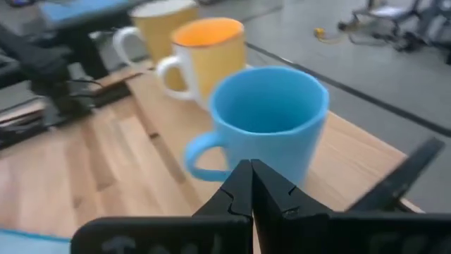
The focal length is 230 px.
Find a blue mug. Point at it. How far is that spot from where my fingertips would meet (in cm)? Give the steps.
Where the fingertips would meet: pixel (248, 167), depth ≈ 10.9 cm
Blue mug: pixel (271, 121), depth ≈ 21.2 cm
Forward = object depth - fingertip depth = 21.2 - 10.9 = 10.3 cm
Right of the fingertips ≈ 3.2 cm
Down from the fingertips ≈ -2.5 cm
Distance = √(forward² + right² + down²) = √(10.3² + 3.2² + (-2.5)²) = 11.1 cm
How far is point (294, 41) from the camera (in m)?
2.74
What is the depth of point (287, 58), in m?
2.46
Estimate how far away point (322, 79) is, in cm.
210.1
